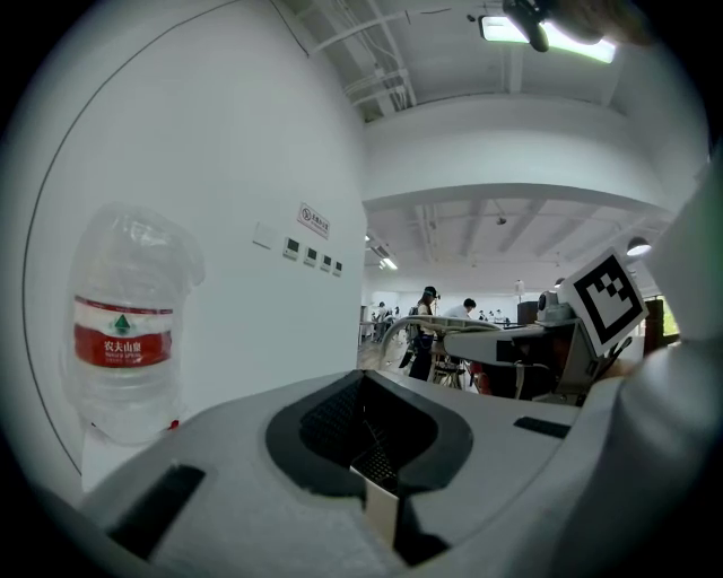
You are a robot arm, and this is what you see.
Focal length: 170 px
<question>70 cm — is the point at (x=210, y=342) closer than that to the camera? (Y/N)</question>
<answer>Y</answer>
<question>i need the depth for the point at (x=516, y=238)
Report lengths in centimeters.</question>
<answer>291.4 cm or so.</answer>
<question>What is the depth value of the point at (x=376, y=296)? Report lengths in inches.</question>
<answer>194.2 in.</answer>
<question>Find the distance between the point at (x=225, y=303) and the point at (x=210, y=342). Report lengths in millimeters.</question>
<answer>I get 142 mm.</answer>
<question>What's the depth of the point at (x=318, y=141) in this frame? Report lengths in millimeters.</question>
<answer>867 mm from the camera.</answer>
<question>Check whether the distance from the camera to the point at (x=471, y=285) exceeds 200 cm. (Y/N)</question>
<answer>Y</answer>
